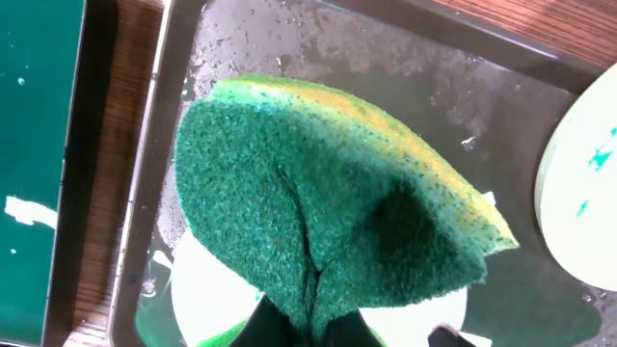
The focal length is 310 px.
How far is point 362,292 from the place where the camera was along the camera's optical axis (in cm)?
6.5

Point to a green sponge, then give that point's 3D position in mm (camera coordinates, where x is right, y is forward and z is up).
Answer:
[328,212], at (4, 68, -8)

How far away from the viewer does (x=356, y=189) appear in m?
0.067

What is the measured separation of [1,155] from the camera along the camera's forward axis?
0.191 meters

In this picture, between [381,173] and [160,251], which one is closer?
[381,173]

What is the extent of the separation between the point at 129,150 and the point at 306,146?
6.72 inches

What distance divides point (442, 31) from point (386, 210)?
0.533 ft

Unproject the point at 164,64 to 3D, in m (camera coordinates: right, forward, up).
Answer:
(-0.084, 0.180, 0.064)

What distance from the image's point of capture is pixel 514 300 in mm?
238

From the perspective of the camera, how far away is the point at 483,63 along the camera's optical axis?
0.629 feet

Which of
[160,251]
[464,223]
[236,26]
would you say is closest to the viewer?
[464,223]

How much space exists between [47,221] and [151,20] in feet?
0.481

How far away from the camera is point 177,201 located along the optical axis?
203mm

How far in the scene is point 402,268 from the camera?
0.065 meters

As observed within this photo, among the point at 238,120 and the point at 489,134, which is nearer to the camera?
the point at 238,120

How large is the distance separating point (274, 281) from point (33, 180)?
0.693 feet

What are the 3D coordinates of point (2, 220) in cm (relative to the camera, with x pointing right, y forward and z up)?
(-20.0, 20.2, -2.9)

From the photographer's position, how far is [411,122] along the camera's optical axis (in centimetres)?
19.9
